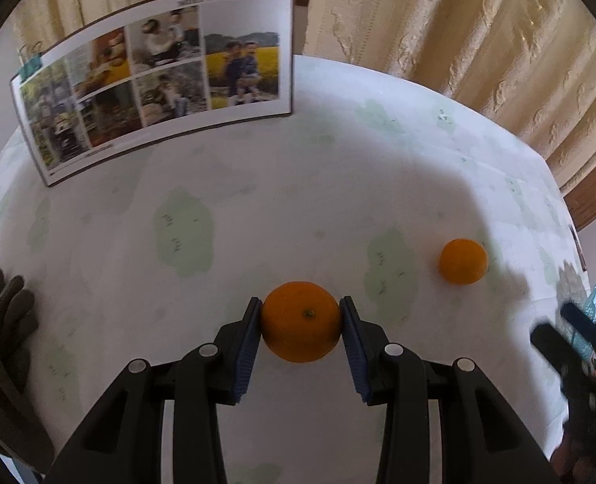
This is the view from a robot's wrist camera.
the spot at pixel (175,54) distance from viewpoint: 143 millimeters.
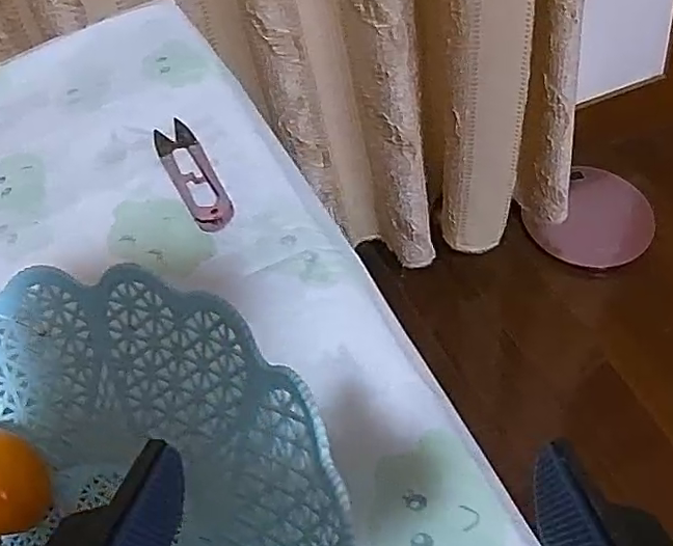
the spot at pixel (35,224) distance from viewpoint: 326 millimeters.
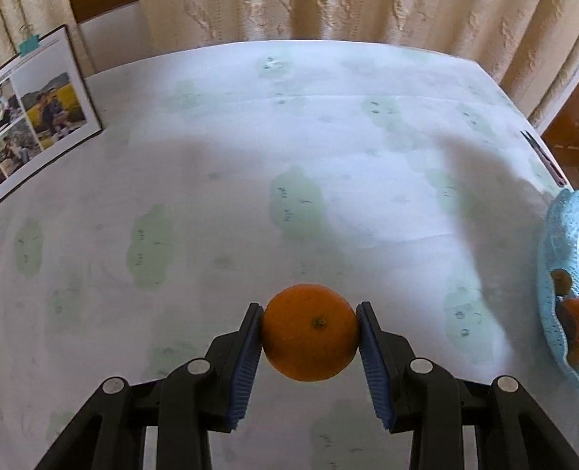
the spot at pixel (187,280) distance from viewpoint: 204 millimeters.
